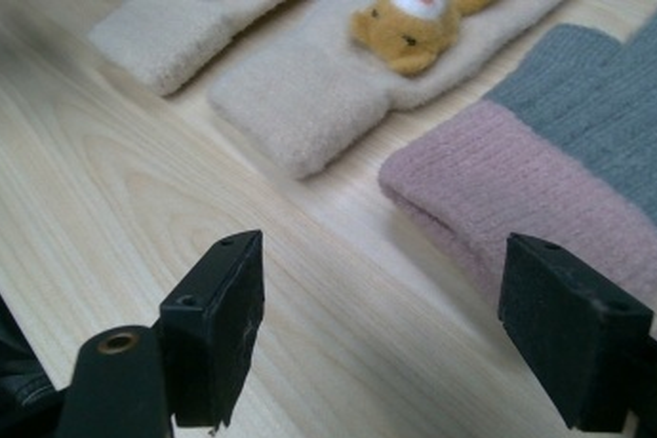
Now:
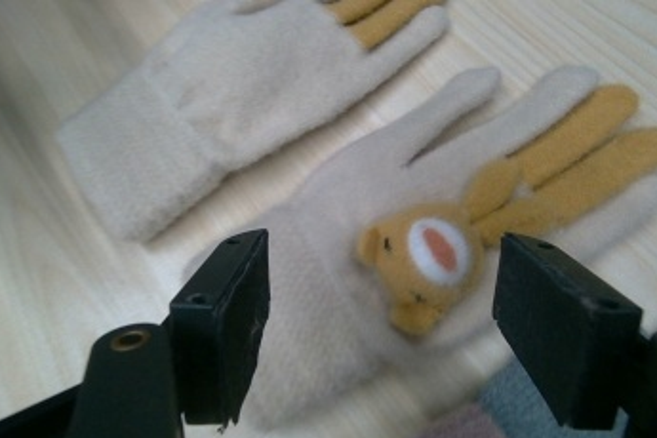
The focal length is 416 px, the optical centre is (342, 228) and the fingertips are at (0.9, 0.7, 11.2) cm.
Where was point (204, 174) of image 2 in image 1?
[216, 23]
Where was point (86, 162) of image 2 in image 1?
[115, 39]
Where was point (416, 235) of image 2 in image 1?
out of view
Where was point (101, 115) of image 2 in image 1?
[124, 12]
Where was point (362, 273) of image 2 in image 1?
[360, 52]
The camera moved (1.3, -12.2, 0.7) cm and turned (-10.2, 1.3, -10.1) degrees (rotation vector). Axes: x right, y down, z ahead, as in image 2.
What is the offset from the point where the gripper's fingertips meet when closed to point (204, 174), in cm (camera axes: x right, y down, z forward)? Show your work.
Same point in image 1: (216, 23)
Lens distortion: small
Corrected for the turn = (216, 23) rotated by (10.2, -1.3, 10.1) degrees = (240, -104)
Disparity in y = -104 - 174 = -278 px
Pixels from centre = -104 - 228 = -332 px
Depth = (focal length · move down - pixels from centre · move ahead) / disparity = (416 · (-12.2) - (-332) · 0.7) / (-278) = (-5075.2 - (-232.4)) / (-278) = -4842.8 / (-278) = 17.4 cm
Right of the camera = (x - centre x) · depth / focal length = (204 - 342) · 17.4 / 416 = -5.8 cm
Down from the camera = (y - centre y) · depth / focal length = (174 - 228) · 17.4 / 416 = -2.3 cm
Offset = (right, down, depth) - fingertips = (-5.8, -2.3, 17.4) - (0.9, 0.7, 11.2) = (-6.7, -3.0, 6.2) cm
Between the fingers? no
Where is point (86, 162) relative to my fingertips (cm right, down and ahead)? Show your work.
Same point in image 1: (115, 39)
Lens distortion: small
Corrected for the turn = (115, 39) rotated by (10.2, -1.3, 10.1) degrees = (124, -107)
Disparity in y = -107 - 162 = -269 px
Pixels from centre = -107 - 228 = -335 px
Depth = (focal length · move down - pixels from centre · move ahead) / disparity = (416 · (-12.2) - (-335) · 0.7) / (-269) = (-5075.2 - (-234.5)) / (-269) = -4840.7 / (-269) = 18.0 cm
Right of the camera = (x - centre x) · depth / focal length = (86 - 342) · 18.0 / 416 = -11.1 cm
Down from the camera = (y - centre y) · depth / focal length = (162 - 228) · 18.0 / 416 = -2.9 cm
Offset = (right, down, depth) - fingertips = (-11.1, -2.9, 18.0) - (0.9, 0.7, 11.2) = (-12.0, -3.6, 6.8) cm
Between the fingers? no
